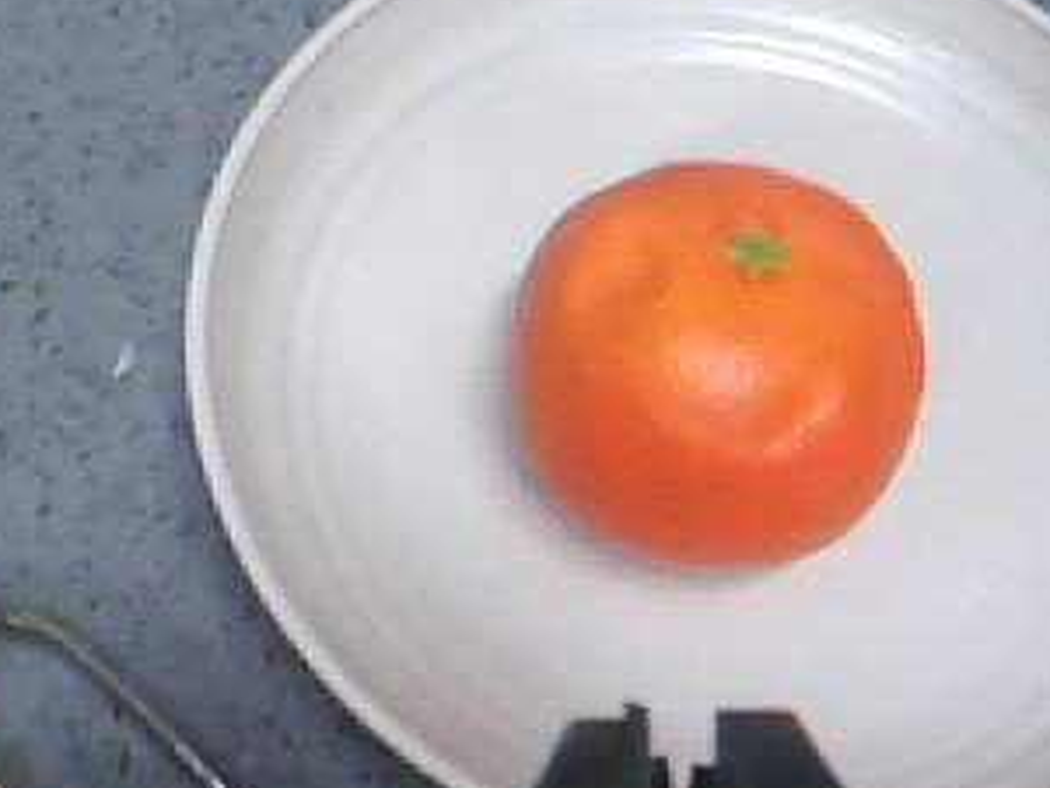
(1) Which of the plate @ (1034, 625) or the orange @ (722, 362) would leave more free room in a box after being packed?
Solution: The orange.
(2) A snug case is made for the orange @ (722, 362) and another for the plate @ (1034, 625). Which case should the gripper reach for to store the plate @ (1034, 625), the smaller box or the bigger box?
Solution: The bigger box.
